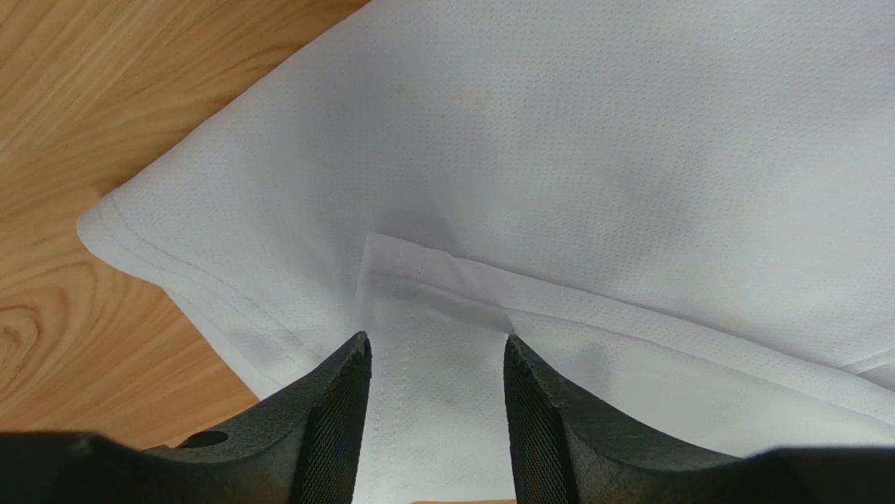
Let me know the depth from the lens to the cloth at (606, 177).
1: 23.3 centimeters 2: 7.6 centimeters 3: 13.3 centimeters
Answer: 3
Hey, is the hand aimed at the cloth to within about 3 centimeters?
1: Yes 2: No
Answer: 2
